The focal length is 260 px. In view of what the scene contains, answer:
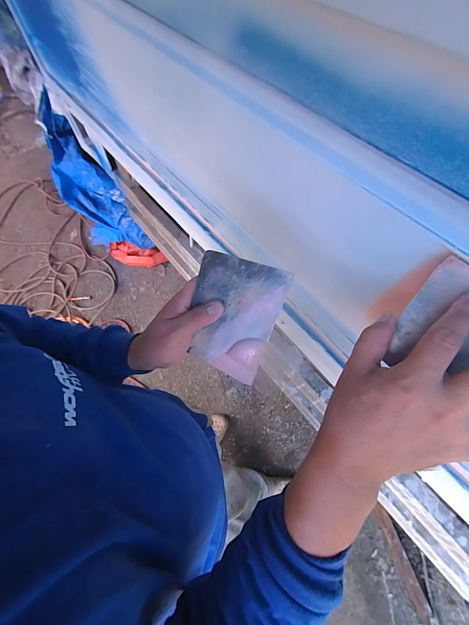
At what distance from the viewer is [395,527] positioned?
1.179 m

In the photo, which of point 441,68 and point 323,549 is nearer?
point 441,68

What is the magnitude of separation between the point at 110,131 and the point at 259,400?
1.284 meters

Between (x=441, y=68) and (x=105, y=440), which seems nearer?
(x=441, y=68)

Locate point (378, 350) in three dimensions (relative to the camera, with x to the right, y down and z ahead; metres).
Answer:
(0.121, 0.032, 0.222)

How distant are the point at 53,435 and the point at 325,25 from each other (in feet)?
1.262

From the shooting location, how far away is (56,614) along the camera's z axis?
0.164m

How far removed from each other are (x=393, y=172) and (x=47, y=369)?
1.203ft

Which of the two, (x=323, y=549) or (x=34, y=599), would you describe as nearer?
(x=34, y=599)

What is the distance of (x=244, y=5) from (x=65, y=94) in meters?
0.995

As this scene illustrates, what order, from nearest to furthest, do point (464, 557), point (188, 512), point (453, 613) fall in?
1. point (188, 512)
2. point (464, 557)
3. point (453, 613)

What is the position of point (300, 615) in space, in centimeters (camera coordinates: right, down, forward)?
(5.0, 23.2, 20.3)

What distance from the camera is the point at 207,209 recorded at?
20.98 inches

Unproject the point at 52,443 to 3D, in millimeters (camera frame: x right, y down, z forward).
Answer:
(-157, 113, 229)

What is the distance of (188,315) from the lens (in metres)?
0.290

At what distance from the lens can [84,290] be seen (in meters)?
1.726

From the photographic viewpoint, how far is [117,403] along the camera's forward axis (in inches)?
12.56

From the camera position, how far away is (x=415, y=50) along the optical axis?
16.0cm

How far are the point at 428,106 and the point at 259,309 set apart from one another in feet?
0.661

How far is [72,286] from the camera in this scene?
176.9 centimetres

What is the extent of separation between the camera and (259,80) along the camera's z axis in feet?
0.889

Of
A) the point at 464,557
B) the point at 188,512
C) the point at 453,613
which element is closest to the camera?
the point at 188,512

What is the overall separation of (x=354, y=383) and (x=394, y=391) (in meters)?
0.030
